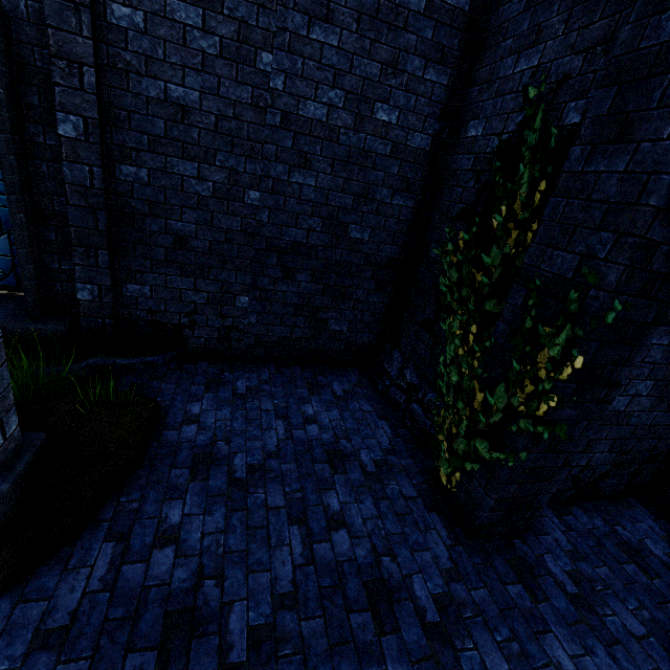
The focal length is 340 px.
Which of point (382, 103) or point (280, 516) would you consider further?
point (382, 103)

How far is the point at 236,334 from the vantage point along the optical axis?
209 inches

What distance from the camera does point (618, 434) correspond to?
3695mm

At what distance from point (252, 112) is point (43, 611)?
5023 millimetres

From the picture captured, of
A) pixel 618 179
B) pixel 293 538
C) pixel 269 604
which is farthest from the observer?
pixel 293 538

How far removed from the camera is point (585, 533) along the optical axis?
3.76 metres

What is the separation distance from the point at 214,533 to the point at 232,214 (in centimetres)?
375

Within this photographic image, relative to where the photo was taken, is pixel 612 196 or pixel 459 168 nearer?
pixel 612 196

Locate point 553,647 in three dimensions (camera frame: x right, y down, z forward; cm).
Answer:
(173, 248, 265)

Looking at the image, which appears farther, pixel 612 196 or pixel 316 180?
pixel 316 180

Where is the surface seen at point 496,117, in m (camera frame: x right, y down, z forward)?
(1.86, -2.49, 3.85)

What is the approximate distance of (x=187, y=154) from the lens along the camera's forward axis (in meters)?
4.13

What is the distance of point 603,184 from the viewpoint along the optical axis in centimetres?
237

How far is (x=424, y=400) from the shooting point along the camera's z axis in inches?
180

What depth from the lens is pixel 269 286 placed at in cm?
511

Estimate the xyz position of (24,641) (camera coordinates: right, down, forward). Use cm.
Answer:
(-194, 191, 209)

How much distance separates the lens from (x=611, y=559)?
3512 millimetres

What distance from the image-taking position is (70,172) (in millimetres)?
3887

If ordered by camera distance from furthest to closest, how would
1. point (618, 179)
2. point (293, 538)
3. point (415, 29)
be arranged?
point (415, 29) > point (293, 538) > point (618, 179)

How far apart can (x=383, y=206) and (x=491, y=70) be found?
1956 millimetres

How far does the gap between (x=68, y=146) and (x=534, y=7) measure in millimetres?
5220

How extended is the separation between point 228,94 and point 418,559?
212 inches

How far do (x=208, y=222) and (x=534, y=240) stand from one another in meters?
3.85
